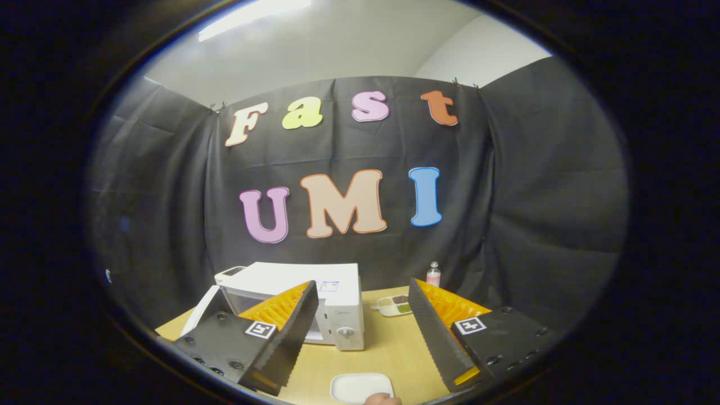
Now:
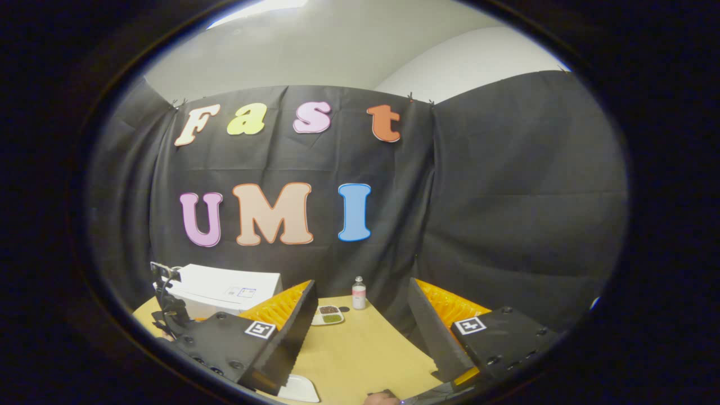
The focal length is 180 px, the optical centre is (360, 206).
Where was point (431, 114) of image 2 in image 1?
[479, 97]
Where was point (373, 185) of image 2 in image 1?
[441, 168]
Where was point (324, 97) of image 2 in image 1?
[376, 87]
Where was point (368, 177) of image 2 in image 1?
[435, 160]
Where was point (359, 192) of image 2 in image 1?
[429, 175]
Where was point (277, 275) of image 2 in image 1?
[355, 266]
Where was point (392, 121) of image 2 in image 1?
[447, 106]
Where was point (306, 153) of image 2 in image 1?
[372, 140]
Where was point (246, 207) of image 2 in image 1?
[316, 198]
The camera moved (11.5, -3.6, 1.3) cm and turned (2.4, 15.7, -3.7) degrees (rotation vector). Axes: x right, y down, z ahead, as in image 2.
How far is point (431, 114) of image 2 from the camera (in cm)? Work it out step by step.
Same point in image 1: (479, 97)
Lens distortion: too large to triangulate
Depth by eye ≈ 97.8 cm
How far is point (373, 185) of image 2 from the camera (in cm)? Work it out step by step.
Same point in image 1: (441, 168)
Lens distortion: too large to triangulate
Depth by eye ≈ 91.8 cm
